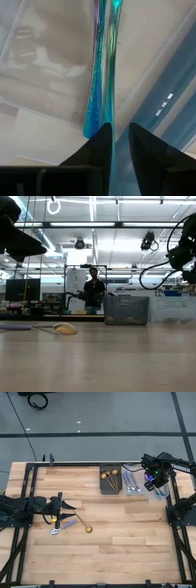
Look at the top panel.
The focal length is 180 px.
Prompt: Can you tell me which is farther away, the teal-blue iridescent utensil @ (97,79) or point (94,159)?
Response: I think the teal-blue iridescent utensil @ (97,79).

Prompt: From where this photo was taken, how far away is point (168,140) in meters?
Response: 0.215 metres from the camera.

Prompt: How far into the scene is point (136,49), counting from the camera in meters?
Response: The depth is 0.156 metres.

Prompt: Tell me how far into the scene point (88,51) sits, measured from the camera. Report lengths in meters.
Response: About 0.149 metres.

Prompt: How far is point (88,51) from the teal-blue iridescent utensil @ (97,79) in meters?
Response: Looks like 0.025 metres.

